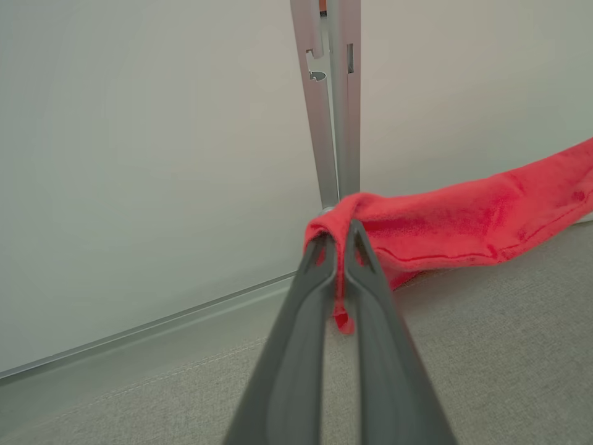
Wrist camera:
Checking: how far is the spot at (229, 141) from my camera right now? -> The spot at (229, 141) sits about 39.5 cm away.
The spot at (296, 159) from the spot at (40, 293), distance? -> They're about 46.4 cm apart.
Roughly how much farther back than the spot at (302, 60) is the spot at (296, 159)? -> 9.3 cm behind.
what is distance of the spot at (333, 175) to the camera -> Depth: 46.8 cm.
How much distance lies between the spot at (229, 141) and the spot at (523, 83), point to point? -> The distance is about 43.9 cm.
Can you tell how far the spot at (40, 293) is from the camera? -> Estimated at 51.5 cm.
